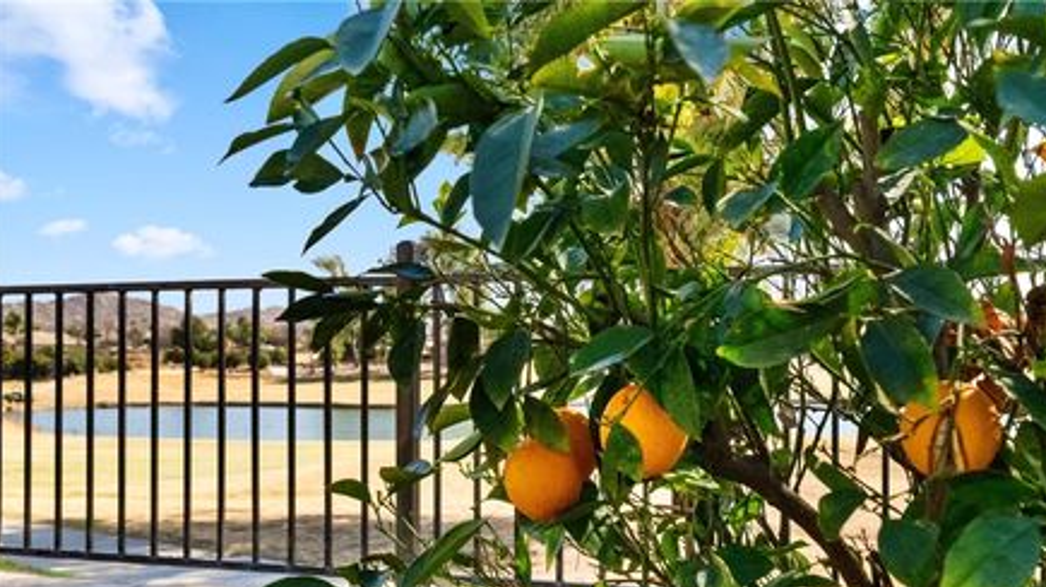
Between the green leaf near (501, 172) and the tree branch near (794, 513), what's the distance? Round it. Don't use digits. forty-nine centimetres
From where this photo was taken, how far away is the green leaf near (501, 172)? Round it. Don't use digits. one hundred eighteen centimetres
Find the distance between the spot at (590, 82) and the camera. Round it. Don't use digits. one hundred twenty-eight centimetres
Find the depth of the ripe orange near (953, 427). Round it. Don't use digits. one hundred thirty-five centimetres
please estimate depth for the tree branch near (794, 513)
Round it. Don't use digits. one hundred fifty-one centimetres
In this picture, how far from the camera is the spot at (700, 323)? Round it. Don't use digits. one hundred thirty-four centimetres
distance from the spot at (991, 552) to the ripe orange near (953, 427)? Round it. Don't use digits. seventeen centimetres
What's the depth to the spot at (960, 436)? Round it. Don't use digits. one hundred thirty-five centimetres
